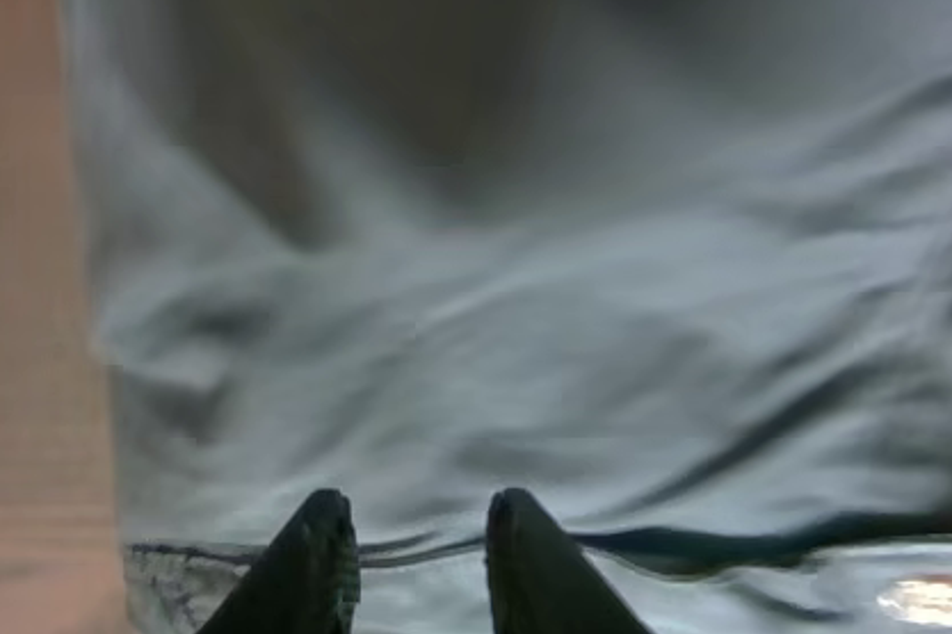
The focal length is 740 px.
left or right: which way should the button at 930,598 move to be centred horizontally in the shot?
Left.
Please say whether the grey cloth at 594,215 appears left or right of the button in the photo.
Left.
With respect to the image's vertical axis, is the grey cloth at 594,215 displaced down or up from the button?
Up.
